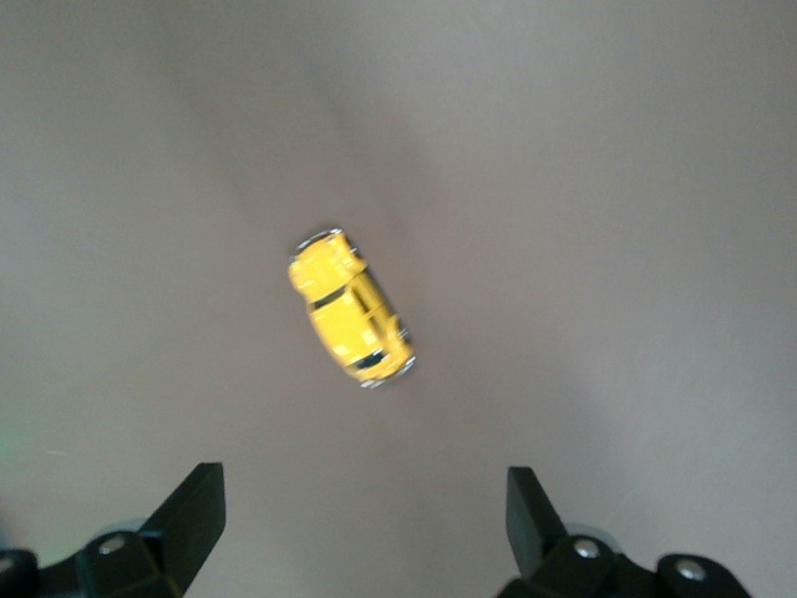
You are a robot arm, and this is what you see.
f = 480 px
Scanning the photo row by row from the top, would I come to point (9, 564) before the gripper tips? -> no
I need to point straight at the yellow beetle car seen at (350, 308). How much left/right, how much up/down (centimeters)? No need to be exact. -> 2 centimeters to the left / 4 centimeters up
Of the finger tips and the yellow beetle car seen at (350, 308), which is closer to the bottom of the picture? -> the finger tips
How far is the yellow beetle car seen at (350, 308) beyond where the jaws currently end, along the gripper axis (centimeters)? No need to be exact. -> 15 centimeters
